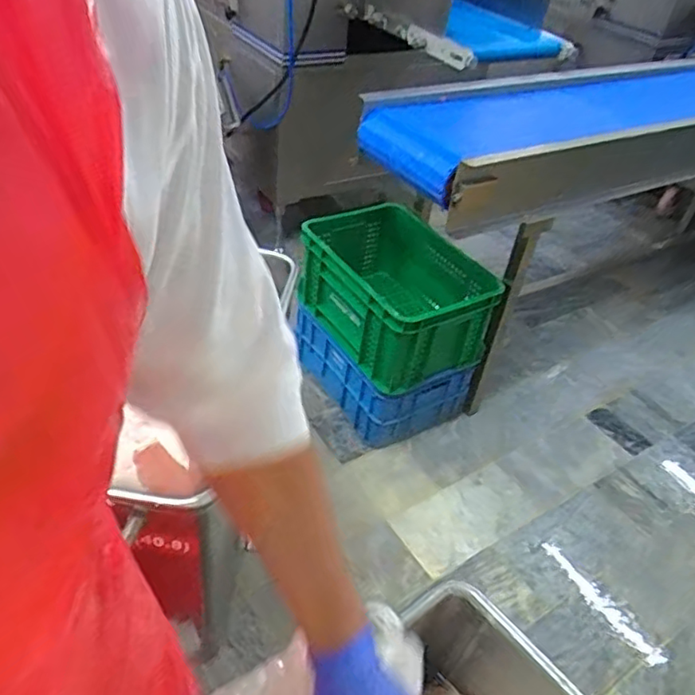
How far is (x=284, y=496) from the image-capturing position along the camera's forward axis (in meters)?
0.453

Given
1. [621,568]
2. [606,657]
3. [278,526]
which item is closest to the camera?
[278,526]

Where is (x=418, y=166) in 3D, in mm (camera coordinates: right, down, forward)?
(158, -405, 1387)

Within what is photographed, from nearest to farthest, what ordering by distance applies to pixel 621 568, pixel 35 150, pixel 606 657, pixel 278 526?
1. pixel 35 150
2. pixel 278 526
3. pixel 606 657
4. pixel 621 568

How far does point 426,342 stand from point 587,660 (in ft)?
2.602

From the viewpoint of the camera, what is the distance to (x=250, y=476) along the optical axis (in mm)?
450

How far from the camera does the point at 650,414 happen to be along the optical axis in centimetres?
189.0

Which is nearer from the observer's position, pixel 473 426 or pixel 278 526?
pixel 278 526

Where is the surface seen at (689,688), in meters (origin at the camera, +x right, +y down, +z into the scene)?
(0.725, 0.722, 1.308)

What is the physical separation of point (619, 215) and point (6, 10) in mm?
2635

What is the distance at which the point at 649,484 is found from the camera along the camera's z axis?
1.671 meters

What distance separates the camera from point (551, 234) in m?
2.600

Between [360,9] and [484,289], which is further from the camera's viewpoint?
[360,9]

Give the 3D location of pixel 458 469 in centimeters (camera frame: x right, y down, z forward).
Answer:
(31.3, 34.4, 173.8)

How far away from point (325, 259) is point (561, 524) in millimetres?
925

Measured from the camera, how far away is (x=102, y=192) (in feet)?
0.614

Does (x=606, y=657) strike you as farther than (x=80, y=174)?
Yes

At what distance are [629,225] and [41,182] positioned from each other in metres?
2.604

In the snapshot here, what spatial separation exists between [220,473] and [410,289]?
1.512 m

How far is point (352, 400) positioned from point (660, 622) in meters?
0.915

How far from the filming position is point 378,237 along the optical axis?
1938 mm

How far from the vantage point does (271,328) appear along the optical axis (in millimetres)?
403

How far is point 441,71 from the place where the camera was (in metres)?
1.717
